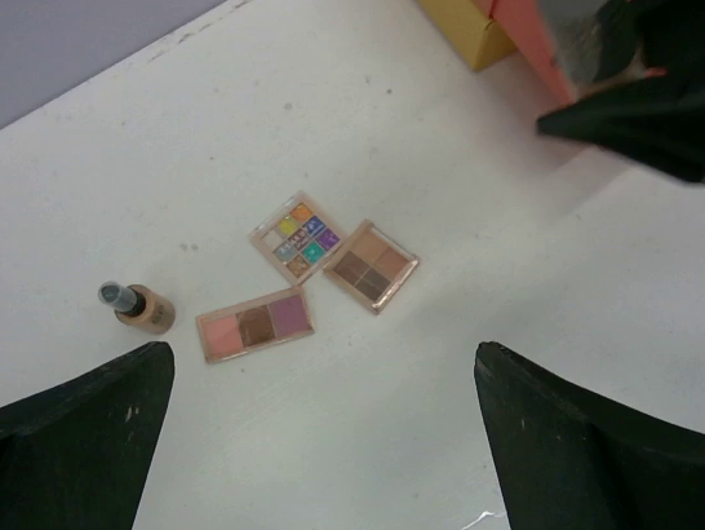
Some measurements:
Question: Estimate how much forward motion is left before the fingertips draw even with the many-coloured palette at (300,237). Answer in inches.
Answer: 10.7

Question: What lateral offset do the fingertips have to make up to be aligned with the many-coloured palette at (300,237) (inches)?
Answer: left 1.4

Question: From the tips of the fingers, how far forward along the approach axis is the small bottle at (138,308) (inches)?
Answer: 7.1

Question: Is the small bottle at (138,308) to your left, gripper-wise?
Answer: yes

